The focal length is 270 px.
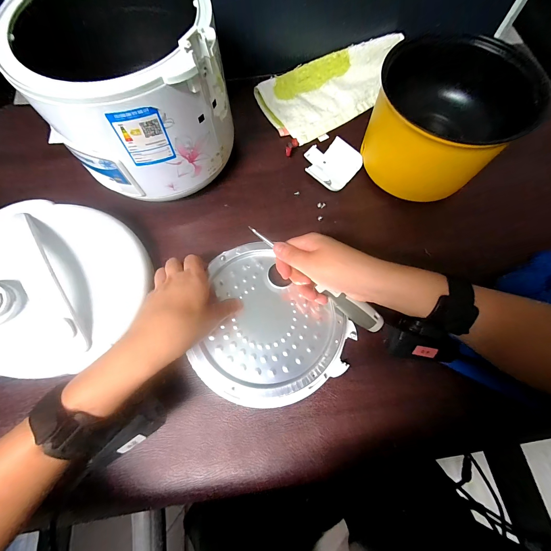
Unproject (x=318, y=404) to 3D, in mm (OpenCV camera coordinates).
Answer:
(50, 148, 315)

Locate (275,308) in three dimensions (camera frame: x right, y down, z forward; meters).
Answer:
(0.000, 0.041, 0.341)

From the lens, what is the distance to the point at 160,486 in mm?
291

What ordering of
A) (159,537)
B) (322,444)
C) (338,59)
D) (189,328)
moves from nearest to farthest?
1. (189,328)
2. (322,444)
3. (159,537)
4. (338,59)

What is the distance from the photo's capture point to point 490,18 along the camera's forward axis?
18.71 inches

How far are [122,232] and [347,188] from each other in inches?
12.47

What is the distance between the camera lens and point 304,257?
279mm

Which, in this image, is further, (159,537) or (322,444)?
(159,537)

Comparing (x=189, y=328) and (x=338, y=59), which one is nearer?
(x=189, y=328)

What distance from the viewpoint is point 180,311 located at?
25.3 centimetres

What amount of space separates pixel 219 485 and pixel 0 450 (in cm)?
19.0

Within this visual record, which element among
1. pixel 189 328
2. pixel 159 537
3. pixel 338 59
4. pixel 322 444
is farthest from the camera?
pixel 338 59

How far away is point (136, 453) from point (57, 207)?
30.4cm

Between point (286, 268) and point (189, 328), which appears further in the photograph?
point (286, 268)

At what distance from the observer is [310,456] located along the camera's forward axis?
0.297m

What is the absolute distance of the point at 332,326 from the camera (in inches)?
12.79

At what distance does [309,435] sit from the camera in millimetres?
304

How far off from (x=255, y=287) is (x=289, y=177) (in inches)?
7.13

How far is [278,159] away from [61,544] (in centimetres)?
64.9

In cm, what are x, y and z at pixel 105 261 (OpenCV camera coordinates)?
(-20.6, -1.7, 33.3)

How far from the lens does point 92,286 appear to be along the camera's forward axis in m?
0.321

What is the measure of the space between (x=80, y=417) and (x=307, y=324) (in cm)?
23.0

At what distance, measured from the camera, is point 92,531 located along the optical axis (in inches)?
17.48
